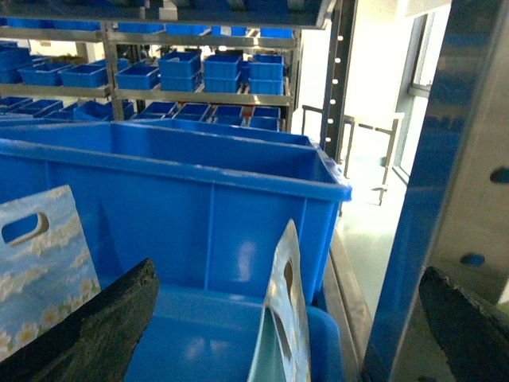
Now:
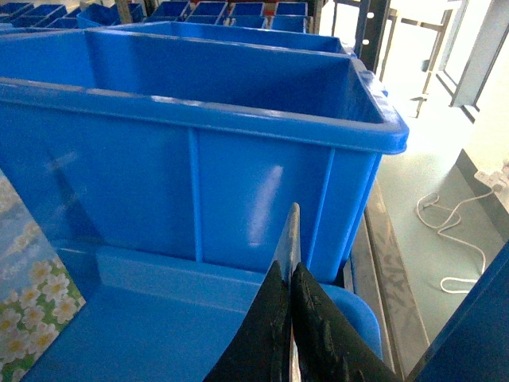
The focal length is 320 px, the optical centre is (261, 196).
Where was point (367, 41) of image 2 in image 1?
[329, 139]
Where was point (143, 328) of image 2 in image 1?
[161, 339]
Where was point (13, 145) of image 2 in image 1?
[78, 195]
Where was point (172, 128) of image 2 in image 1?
[200, 184]
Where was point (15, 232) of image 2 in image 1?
[79, 253]
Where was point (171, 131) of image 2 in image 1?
[199, 186]
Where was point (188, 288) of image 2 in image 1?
[197, 310]
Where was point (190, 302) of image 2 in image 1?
[198, 322]
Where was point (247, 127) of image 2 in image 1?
[251, 183]
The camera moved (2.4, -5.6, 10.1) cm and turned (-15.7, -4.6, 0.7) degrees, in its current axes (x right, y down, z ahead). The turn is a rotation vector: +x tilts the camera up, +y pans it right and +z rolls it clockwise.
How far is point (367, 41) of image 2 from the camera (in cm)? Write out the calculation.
Match in image 1: (329, 139)
Lens distortion: small
With the camera's turn undone = (329, 139) rotated by (15.7, 4.6, -0.7) degrees = (363, 38)
Disparity in x = 363 − 367 = -4 px, too small to triangulate
Estimated depth ≈ 63.2 cm
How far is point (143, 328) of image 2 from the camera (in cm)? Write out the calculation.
Match in image 1: (161, 339)
Lens distortion: small
With the camera's turn undone = (161, 339) rotated by (15.7, 4.6, -0.7) degrees = (196, 242)
Disparity in y = 242 − 328 = -86 px
Pixels from centre = 242 − 196 = 46 px
Depth = (focal length × move down − pixels from centre × move ahead) ÷ disparity = (320 × (-5.6) − 46 × 10.1) ÷ (-86) = (-1792 − 464.6) ÷ (-86) = -2256.6 ÷ (-86) = 26.2 cm
